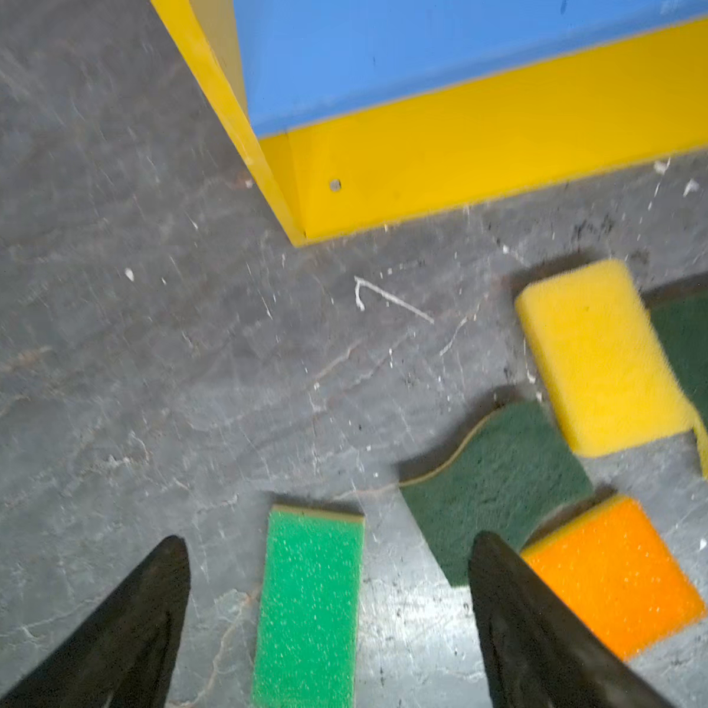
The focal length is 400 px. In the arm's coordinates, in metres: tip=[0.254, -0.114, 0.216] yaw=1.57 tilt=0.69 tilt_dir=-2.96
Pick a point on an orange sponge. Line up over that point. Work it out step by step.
Orange sponge: at (603, 561)
Going straight down, the gripper lands at: (367, 472)
Offset right in the image ≈ 0.146 m
Offset up in the image ≈ -0.047 m
Image right, in the arm's axes = (cos(yaw), sin(yaw)) = (cos(1.57), sin(1.57)) = (0.001, 1.000)
Image up, in the arm's axes = (-sin(yaw), cos(yaw)) = (-1.000, 0.001)
Move = offset right × image right + offset up × image up = 0.146 × (0.001, 1.000) + (-0.047) × (-1.000, 0.001) = (0.047, 0.146) m
Goal = tip + move = (0.254, -0.114) + (0.047, 0.146) = (0.301, 0.032) m
Distance to move = √(0.047² + 0.146²) = 0.153 m
Already lined up (within 0.02 m)? 0.153 ≥ 0.02, so no
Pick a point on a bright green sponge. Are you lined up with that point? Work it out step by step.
Bright green sponge: at (312, 566)
Going straight down, the gripper lands at: (367, 472)
Offset right in the image ≈ -0.038 m
Offset up in the image ≈ -0.057 m
Image right, in the arm's axes = (cos(yaw), sin(yaw)) = (cos(1.57), sin(1.57)) = (0.001, 1.000)
Image up, in the arm's axes = (-sin(yaw), cos(yaw)) = (-1.000, 0.001)
Move = offset right × image right + offset up × image up = -0.038 × (0.001, 1.000) + (-0.057) × (-1.000, 0.001) = (0.057, -0.038) m
Goal = tip + move = (0.254, -0.114) + (0.057, -0.038) = (0.311, -0.152) m
Distance to move = √(0.057² + (-0.038)²) = 0.069 m
Lined up (within 0.02 m)? 0.069 ≥ 0.02, so no
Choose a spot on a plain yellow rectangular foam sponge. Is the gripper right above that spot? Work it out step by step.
Plain yellow rectangular foam sponge: at (619, 402)
Going straight down, the gripper lands at: (367, 472)
Offset right in the image ≈ 0.164 m
Offset up in the image ≈ 0.045 m
Image right, in the arm's axes = (cos(yaw), sin(yaw)) = (cos(1.57), sin(1.57)) = (0.001, 1.000)
Image up, in the arm's axes = (-sin(yaw), cos(yaw)) = (-1.000, 0.001)
Move = offset right × image right + offset up × image up = 0.164 × (0.001, 1.000) + 0.045 × (-1.000, 0.001) = (-0.045, 0.164) m
Goal = tip + move = (0.254, -0.114) + (-0.045, 0.164) = (0.209, 0.050) m
Distance to move = √((-0.045)² + 0.164²) = 0.170 m
Lined up (within 0.02 m)? 0.170 ≥ 0.02, so no
